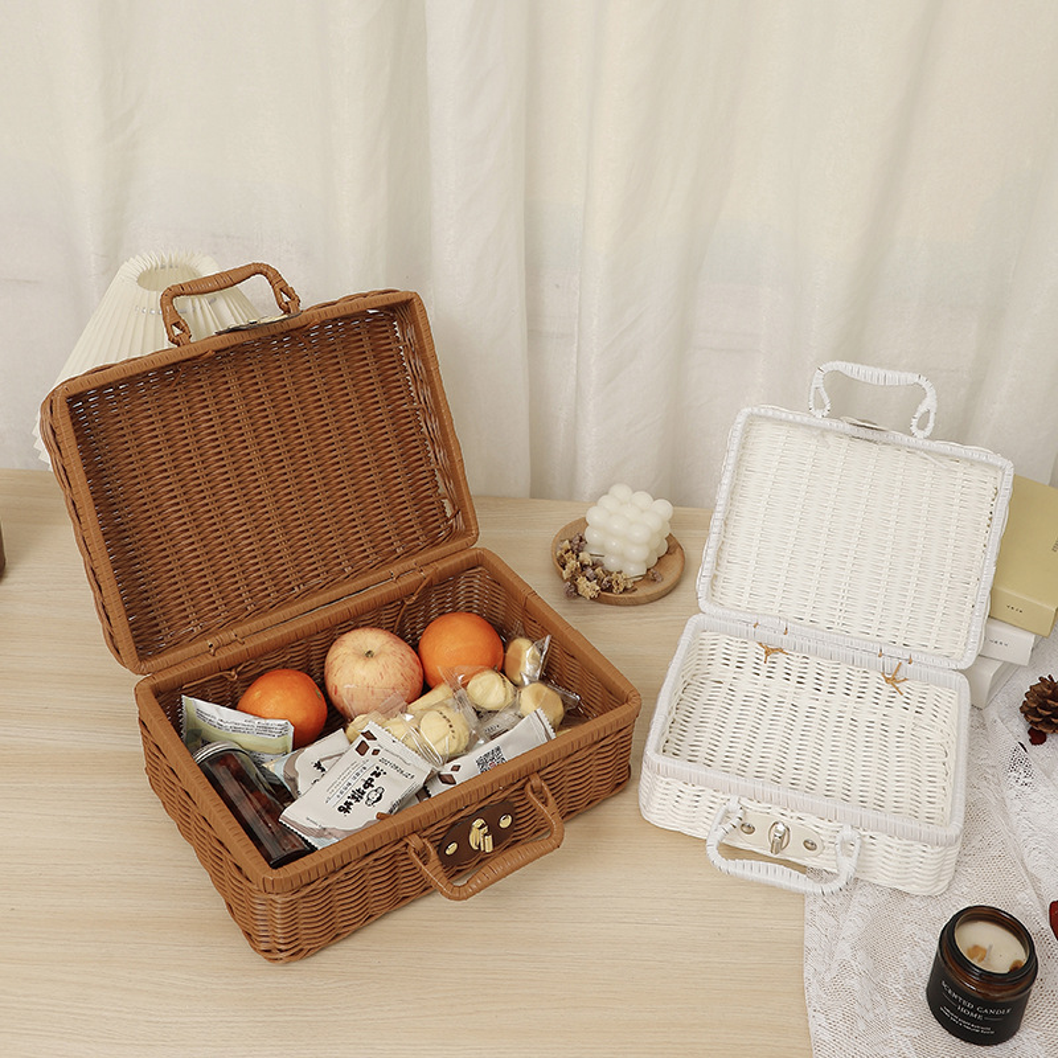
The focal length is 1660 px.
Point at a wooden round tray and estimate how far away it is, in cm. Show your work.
Location: (643, 583)
Edge pixels: (552, 546), (676, 583)
Span in pixels = √((676 - 552)² + (583 - 546)²) = 129 px
True span ≈ 10.1 cm
Depth = focal length × true span / span in pixels = 1660 × 10.1 / 129 = 130.0 cm
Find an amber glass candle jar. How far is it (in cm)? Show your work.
Location: (981, 975)
Edge pixels: (974, 1042), (989, 907)
Span in pixels = √((989 - 974)² + (1042 - 907)²) = 136 px
True span ≈ 7.9 cm
Depth = focal length × true span / span in pixels = 1660 × 7.9 / 136 = 96.4 cm
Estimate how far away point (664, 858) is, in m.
1.077
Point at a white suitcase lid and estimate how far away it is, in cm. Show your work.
Location: (856, 530)
Edge pixels: (718, 493), (993, 565)
Span in pixels = √((993 - 718)² + (565 - 493)²) = 284 px
True span ≈ 20.3 cm
Depth = focal length × true span / span in pixels = 1660 × 20.3 / 284 = 118.7 cm
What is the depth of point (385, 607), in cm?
120.4
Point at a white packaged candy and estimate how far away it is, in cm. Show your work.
Location: (359, 788)
Edge pixels: (296, 832), (413, 750)
Span in pixels = √((413 - 296)² + (832 - 750)²) = 143 px
True span ≈ 9.0 cm
Depth = focal length × true span / span in pixels = 1660 × 9.0 / 143 = 104.5 cm
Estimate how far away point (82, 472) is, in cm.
106.9
